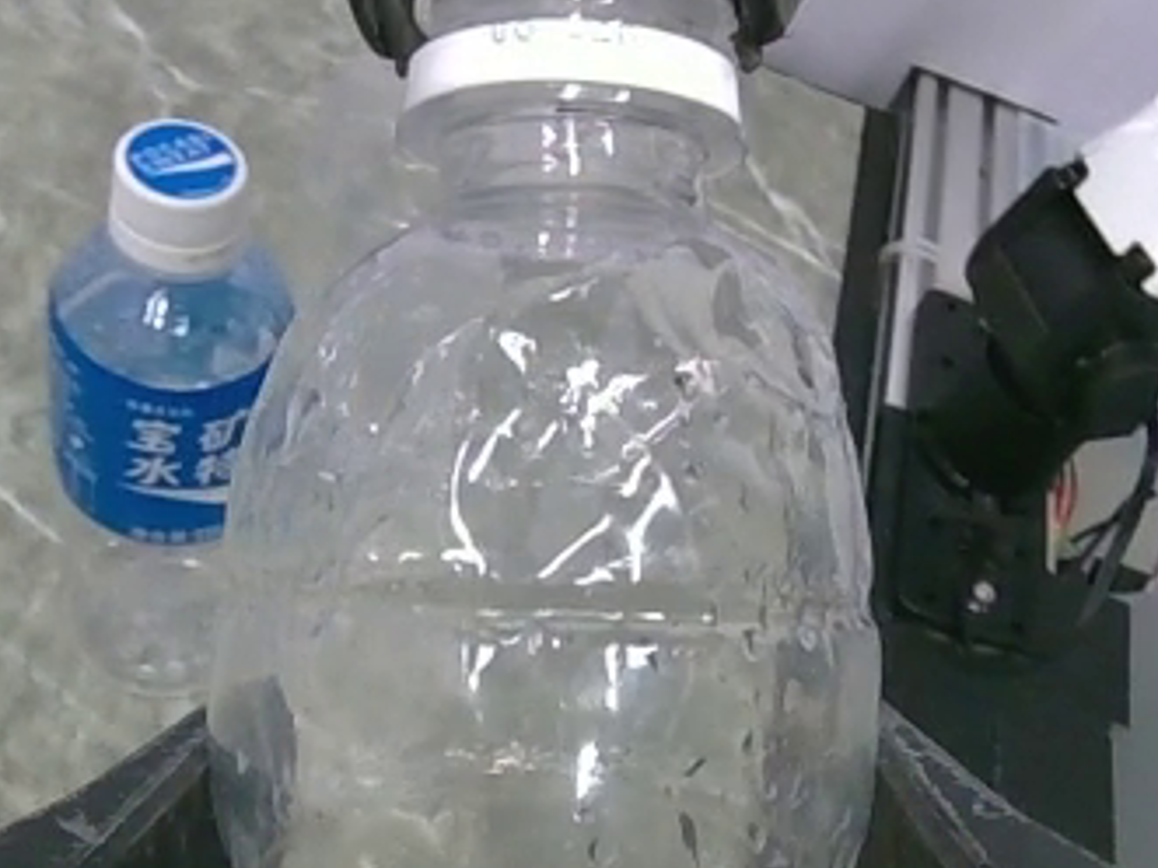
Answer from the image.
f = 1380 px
Q1. is the cap near <176, 180> thinner than 2.4 in across
A1. yes

Q2. Let me check the distance from the blue-labelled bottle near <169, 309> to the cap near <176, 180>.
A2. approx. 1.3 in

Q3. please estimate depth for the cap near <176, 180>
A3. approx. 12.1 in

